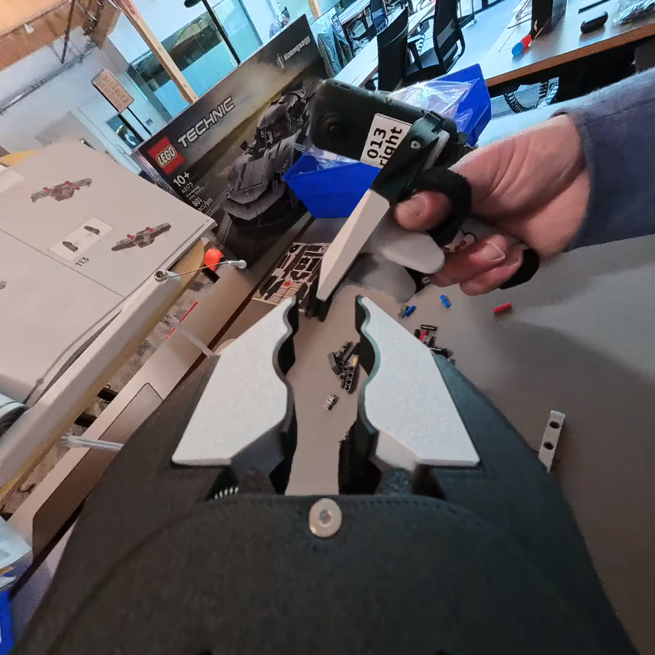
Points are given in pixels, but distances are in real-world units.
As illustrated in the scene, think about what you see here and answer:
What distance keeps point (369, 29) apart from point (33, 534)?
7272 millimetres

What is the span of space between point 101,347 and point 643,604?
0.394 metres

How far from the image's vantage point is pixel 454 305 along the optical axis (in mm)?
303

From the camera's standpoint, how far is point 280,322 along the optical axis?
11.1 centimetres

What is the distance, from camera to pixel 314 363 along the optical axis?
35.0 centimetres

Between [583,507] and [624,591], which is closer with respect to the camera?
[624,591]

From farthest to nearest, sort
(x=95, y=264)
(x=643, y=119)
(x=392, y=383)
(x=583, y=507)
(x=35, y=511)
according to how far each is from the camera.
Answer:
(x=35, y=511), (x=95, y=264), (x=583, y=507), (x=643, y=119), (x=392, y=383)

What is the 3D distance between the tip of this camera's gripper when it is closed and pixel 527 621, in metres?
0.130

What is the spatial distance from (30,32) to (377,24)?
17.915 feet

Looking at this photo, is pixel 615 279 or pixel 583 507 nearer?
pixel 583 507

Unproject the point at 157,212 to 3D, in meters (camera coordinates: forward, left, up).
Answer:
(0.310, 0.192, 0.130)

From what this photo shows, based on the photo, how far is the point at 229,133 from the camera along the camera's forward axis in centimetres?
48.0

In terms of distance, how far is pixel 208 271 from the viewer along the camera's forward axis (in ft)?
3.721

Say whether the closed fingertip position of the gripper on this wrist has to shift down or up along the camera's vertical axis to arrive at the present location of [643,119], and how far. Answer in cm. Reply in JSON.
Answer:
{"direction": "up", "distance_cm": 8.9}

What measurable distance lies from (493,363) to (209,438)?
25.5cm

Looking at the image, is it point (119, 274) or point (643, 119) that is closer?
point (643, 119)

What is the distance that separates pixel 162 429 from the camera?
2.71 inches

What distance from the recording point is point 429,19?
2.773 meters

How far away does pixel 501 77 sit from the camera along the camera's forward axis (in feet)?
3.969

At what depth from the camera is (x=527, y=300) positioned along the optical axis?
0.268 meters

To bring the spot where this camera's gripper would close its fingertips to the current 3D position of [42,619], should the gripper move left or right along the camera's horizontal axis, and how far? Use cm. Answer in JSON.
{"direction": "left", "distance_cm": 4.3}

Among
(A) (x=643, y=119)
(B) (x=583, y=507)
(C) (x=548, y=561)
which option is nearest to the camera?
(C) (x=548, y=561)

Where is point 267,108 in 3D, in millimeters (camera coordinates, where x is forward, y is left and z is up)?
(500, 109, 398)

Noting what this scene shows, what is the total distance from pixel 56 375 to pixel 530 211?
0.373 meters

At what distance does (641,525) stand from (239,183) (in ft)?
2.082

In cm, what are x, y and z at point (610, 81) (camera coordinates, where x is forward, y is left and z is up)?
(112.5, -115.8, 100.6)

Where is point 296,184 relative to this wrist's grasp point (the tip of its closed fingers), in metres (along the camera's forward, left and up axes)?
(0.365, 0.059, 0.254)
